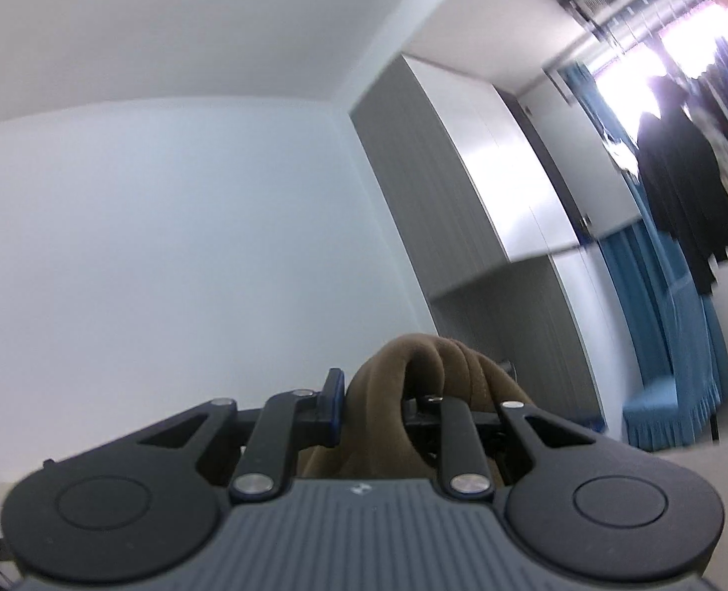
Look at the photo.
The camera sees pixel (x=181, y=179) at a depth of 1.3 meters.
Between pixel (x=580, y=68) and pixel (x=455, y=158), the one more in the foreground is pixel (x=455, y=158).
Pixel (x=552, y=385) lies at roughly 1.6 meters from the camera.
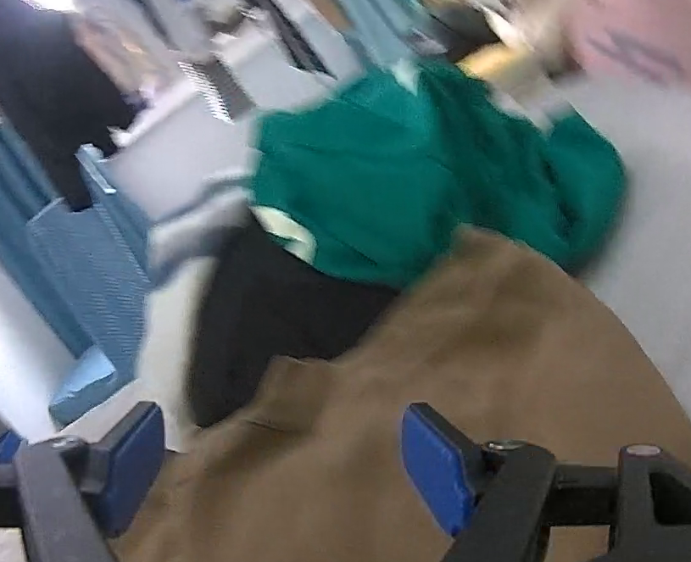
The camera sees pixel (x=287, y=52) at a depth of 1.6 meters.
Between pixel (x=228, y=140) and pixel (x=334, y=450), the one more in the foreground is pixel (x=334, y=450).
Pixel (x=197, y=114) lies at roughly 2.3 meters from the camera.
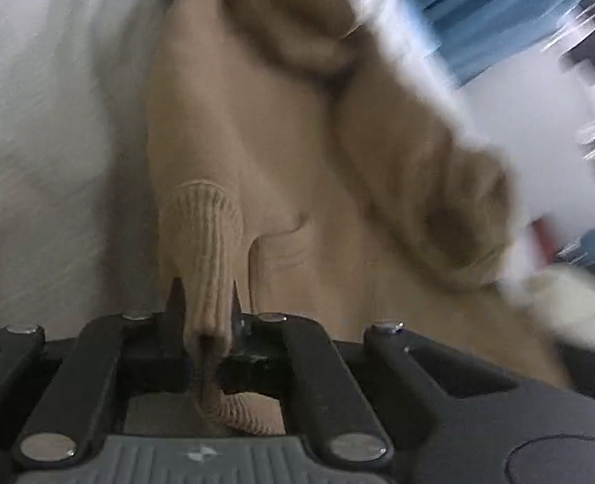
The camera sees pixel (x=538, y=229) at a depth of 2.4 meters.
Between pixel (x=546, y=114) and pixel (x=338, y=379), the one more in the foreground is pixel (x=338, y=379).
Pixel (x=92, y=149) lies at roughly 0.3 meters from the camera.
